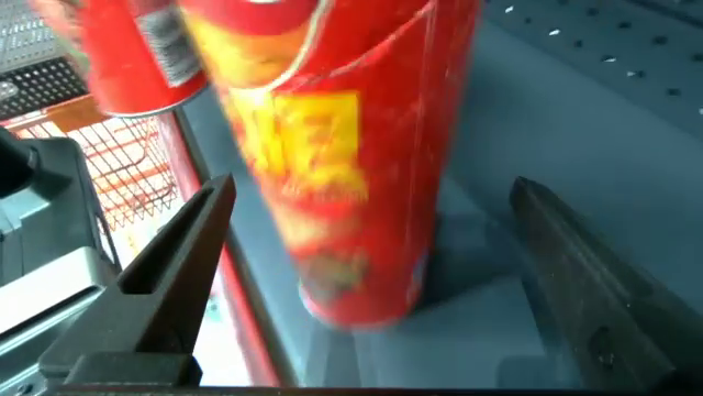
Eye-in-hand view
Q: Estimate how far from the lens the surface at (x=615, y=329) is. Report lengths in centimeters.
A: 7.5 centimeters
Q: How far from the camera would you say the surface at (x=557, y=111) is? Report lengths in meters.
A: 0.275 meters
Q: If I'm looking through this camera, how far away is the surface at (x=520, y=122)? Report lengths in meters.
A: 0.273 meters
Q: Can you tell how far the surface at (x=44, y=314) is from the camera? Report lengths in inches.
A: 12.0 inches
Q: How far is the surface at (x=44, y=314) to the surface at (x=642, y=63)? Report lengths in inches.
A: 19.9 inches
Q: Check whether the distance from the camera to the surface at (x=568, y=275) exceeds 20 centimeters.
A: no
